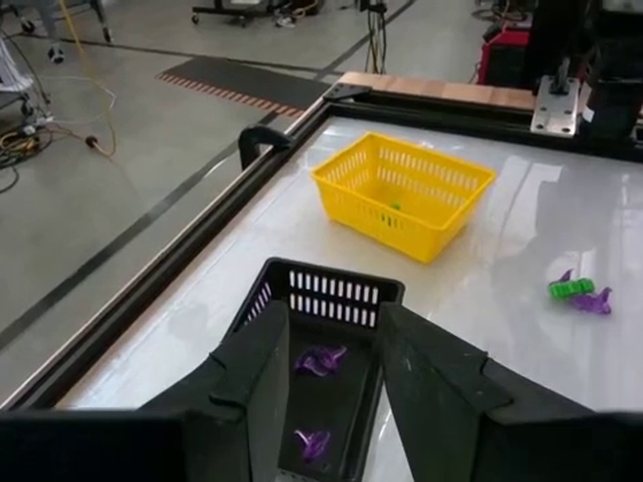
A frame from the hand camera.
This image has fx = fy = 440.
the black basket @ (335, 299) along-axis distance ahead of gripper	21.9 cm.
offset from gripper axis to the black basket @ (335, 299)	Right by 2.1 cm, then down by 10.6 cm.
